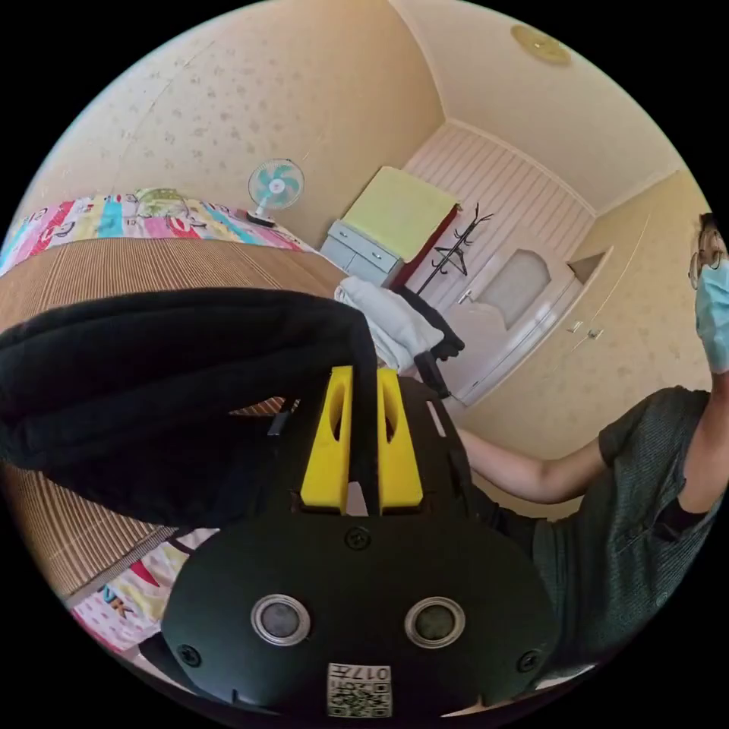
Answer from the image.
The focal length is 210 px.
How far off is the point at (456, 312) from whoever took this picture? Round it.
That's 2.0 m.
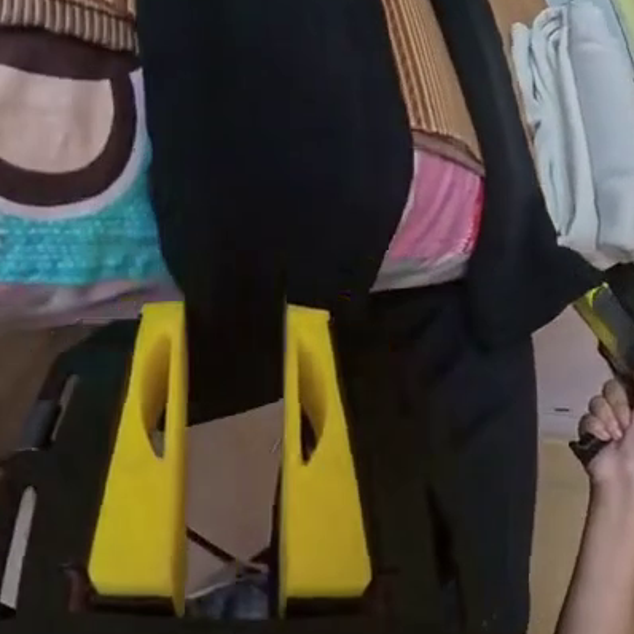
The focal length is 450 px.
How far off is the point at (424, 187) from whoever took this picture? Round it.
That's 0.3 m.
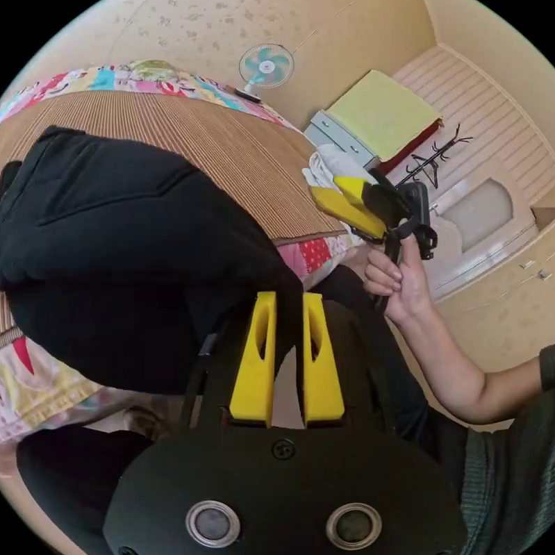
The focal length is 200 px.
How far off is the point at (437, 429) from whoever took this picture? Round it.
That's 0.2 m.
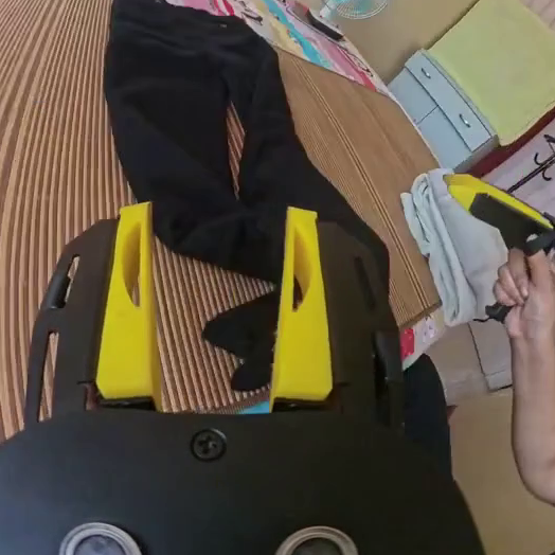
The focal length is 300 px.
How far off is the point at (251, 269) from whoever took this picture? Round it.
That's 0.3 m.
